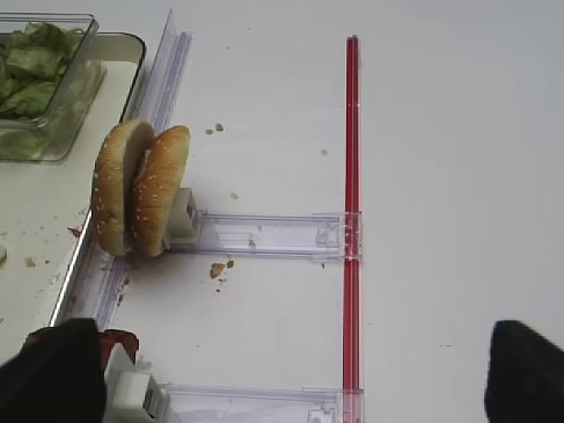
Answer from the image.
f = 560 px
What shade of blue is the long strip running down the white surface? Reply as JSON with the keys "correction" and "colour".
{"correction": "The strip is not blue.", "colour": "red"}
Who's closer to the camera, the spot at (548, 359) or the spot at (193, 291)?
The spot at (548, 359)
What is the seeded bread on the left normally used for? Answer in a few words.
Making burgers or sandwiches.
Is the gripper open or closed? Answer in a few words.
It is open.
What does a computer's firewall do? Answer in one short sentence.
It blocks unwanted network traffic.
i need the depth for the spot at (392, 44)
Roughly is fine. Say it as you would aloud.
Fifty-two centimetres
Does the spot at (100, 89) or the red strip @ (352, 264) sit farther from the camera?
The spot at (100, 89)
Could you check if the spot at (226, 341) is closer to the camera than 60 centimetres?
Yes
